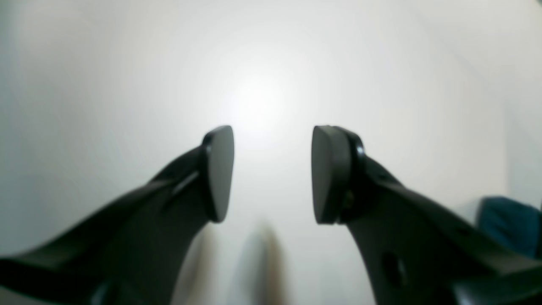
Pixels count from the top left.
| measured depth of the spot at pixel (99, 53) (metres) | 0.196 |
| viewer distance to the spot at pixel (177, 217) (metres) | 0.074 |
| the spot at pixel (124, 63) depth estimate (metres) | 0.197 |
